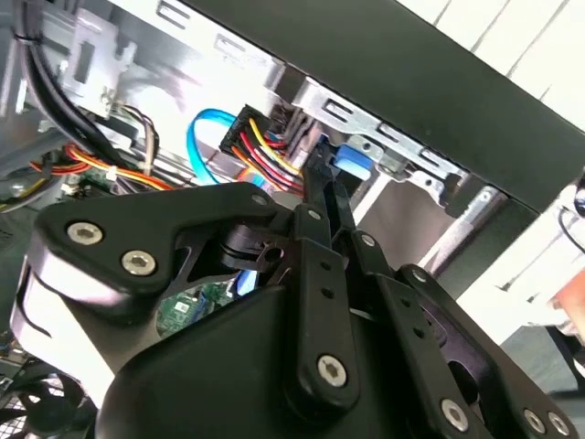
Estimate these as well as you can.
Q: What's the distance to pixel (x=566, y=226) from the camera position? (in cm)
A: Depth: 36.8 centimetres.
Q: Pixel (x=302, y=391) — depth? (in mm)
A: I'd estimate 61 millimetres.
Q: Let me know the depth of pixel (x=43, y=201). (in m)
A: Maybe 0.342 metres.
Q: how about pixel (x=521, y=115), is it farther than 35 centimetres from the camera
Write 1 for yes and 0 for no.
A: 0
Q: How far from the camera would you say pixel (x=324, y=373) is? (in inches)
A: Pixel (x=324, y=373) sits about 2.5 inches away.
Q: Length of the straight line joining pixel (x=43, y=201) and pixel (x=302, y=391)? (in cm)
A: It comes to 37.2 centimetres.
